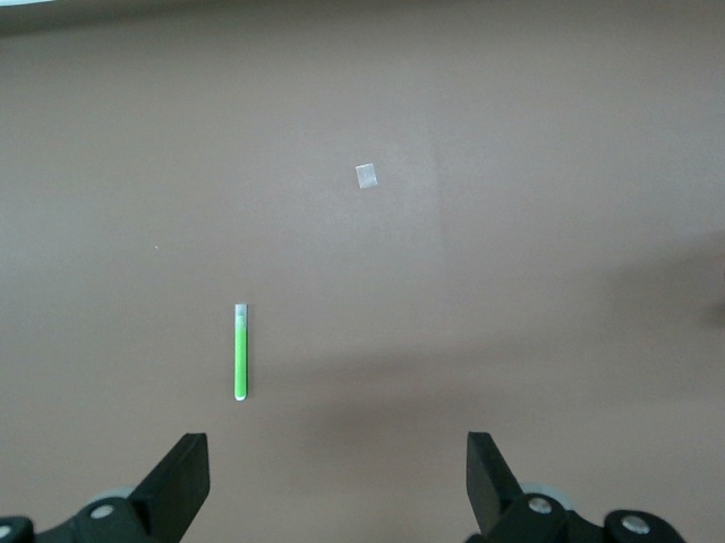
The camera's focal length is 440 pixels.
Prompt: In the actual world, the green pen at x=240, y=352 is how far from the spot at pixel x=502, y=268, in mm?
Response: It's about 358 mm.

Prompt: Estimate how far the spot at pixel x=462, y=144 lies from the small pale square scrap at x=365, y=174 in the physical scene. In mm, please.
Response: They're about 131 mm apart.

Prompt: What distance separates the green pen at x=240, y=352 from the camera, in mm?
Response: The depth is 576 mm.

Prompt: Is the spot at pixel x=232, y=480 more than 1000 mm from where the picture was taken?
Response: no

